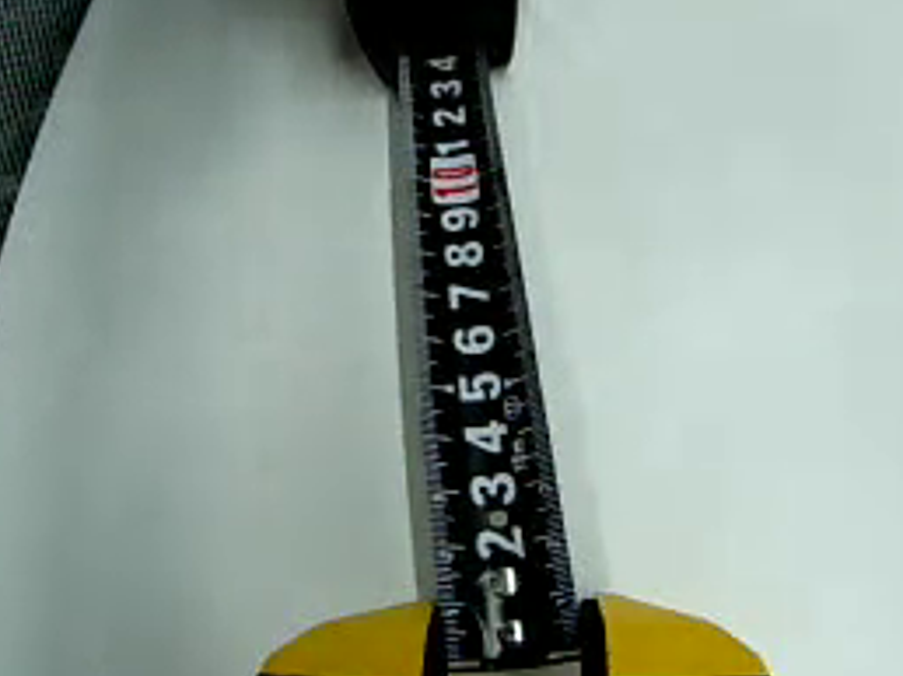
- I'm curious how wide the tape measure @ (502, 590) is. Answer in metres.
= 0.025
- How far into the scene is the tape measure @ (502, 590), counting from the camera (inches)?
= 4.5
